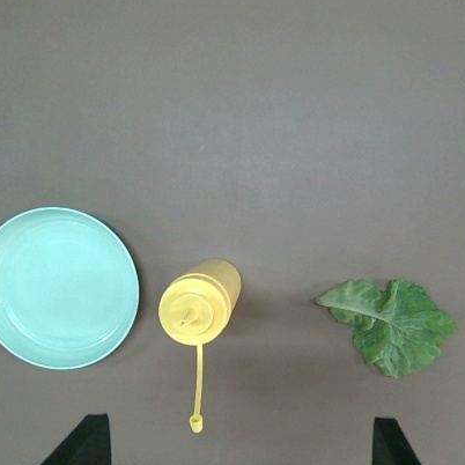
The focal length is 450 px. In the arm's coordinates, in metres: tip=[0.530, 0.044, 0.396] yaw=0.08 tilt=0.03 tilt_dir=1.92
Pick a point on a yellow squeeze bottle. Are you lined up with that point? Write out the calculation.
Yellow squeeze bottle: pixel (197, 304)
Where the gripper would land: (267, 286)
Gap right in the picture ≈ -0.059 m
Gap up in the picture ≈ 0.008 m (as if seen from straight overhead; perspective puts the point's pixel below the landing spot)
Picture right, in the arm's axes = (cos(yaw), sin(yaw)) = (cos(0.08), sin(0.08)) = (0.997, 0.080)
Picture up, in the arm's axes = (-sin(yaw), cos(yaw)) = (-0.080, 0.997)
Move = gap right × picture right + gap up × picture up = -0.059 × (0.997, 0.080) + 0.008 × (-0.080, 0.997) = (-0.059, 0.003) m
Target = tip + move = (0.530, 0.044) + (-0.059, 0.003) = (0.471, 0.047) m
Length of the move = √((-0.059)² + 0.003²) = 0.059 m
Lined up (within 0.02 m)? 0.059 ≥ 0.02, so no
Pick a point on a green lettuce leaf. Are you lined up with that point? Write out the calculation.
Green lettuce leaf: pixel (400, 327)
Where the gripper would land: (267, 286)
Gap right in the picture ≈ 0.163 m
Gap up in the picture ≈ -0.051 m
Picture right, in the arm's axes = (cos(yaw), sin(yaw)) = (cos(0.08), sin(0.08)) = (0.997, 0.080)
Picture up, in the arm's axes = (-sin(yaw), cos(yaw)) = (-0.080, 0.997)
Move = gap right × picture right + gap up × picture up = 0.163 × (0.997, 0.080) + (-0.051) × (-0.080, 0.997) = (0.167, -0.038) m
Target = tip + move = (0.530, 0.044) + (0.167, -0.038) = (0.697, 0.006) m
Length of the move = √(0.167² + (-0.038)²) = 0.171 m
Lined up (within 0.02 m)? 0.171 ≥ 0.02, so no
